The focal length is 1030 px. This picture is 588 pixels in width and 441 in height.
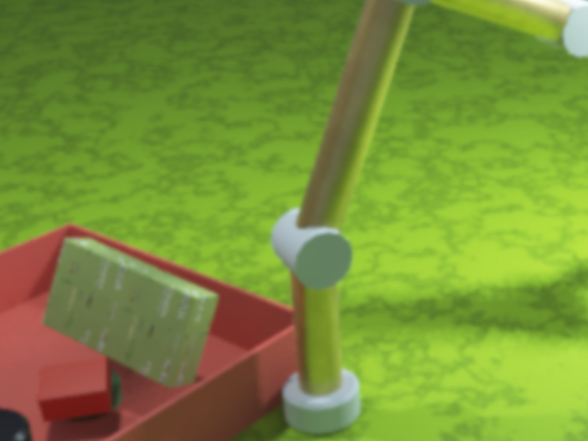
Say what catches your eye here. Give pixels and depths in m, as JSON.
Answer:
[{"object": "box", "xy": [74, 390], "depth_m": 1.012}]

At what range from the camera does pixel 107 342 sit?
41.10 inches

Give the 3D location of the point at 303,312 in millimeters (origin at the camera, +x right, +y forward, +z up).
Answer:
(10, 958, -84)

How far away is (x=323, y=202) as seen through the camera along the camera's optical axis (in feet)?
3.01

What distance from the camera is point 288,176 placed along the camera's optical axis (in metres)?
1.60

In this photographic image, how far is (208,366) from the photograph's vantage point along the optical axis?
111.8 centimetres

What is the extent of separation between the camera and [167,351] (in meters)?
1.00

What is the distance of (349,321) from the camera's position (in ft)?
3.89

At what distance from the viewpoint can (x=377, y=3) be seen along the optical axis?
87.2 cm

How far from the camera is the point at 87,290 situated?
41.68 inches
